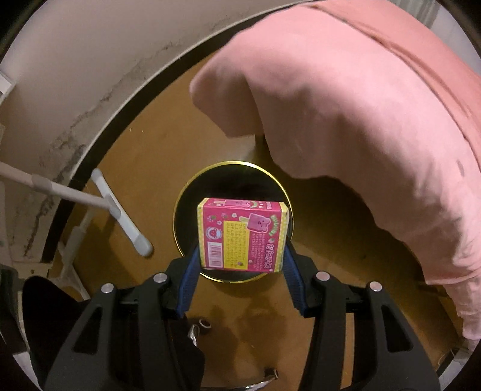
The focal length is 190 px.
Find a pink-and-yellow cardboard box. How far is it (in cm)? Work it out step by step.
Location: (240, 237)
Edge pixels: (198, 233), (285, 238)
Size in the image = √((285 − 198)² + (238 − 233)²) = 87 px
Real size ≈ 4.9 cm
Depth = focal length × real size / size in the image = 190 × 4.9 / 87 = 10.7 cm
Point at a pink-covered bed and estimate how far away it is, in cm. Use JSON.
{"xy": [360, 105], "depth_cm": 16.2}
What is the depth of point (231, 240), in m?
0.100
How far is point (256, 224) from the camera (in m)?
0.099
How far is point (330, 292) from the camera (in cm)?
6.2
